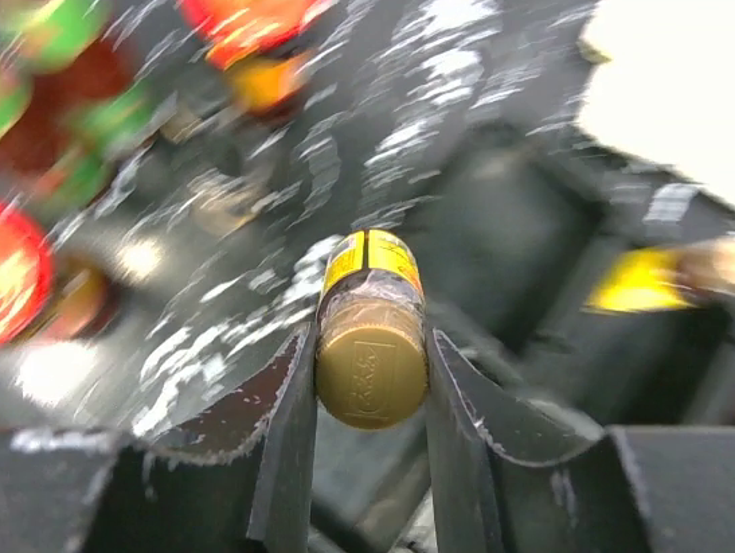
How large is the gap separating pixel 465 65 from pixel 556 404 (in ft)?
0.919

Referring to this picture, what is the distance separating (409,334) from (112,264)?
30.9cm

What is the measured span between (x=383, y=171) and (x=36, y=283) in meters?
0.252

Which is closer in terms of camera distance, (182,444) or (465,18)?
(182,444)

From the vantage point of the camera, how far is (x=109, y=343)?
0.365m

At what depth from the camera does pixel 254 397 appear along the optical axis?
0.094 m

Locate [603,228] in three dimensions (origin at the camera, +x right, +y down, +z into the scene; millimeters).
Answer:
(167, -34, 366)

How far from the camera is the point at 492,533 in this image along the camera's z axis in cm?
5.8

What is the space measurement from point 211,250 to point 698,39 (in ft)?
1.486

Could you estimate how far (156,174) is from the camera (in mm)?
382

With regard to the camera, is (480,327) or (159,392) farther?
(480,327)

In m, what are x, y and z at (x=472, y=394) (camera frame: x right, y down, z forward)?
(0.019, 0.021, 0.093)

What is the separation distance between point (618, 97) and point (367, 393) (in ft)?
1.357

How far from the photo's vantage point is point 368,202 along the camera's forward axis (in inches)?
16.02

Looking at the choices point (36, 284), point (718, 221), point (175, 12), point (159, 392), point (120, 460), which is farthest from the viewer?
point (718, 221)

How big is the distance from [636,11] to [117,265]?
0.474 m

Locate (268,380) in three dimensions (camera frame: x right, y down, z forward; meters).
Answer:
(-0.019, 0.020, 0.103)

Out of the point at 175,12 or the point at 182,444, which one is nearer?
the point at 182,444

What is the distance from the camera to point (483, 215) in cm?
41.9

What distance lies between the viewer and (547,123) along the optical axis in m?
0.441

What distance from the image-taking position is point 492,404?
3.47 inches

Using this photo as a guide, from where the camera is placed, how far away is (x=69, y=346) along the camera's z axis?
36.0cm

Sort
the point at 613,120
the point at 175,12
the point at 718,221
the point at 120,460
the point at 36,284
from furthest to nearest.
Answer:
the point at 718,221, the point at 613,120, the point at 175,12, the point at 36,284, the point at 120,460
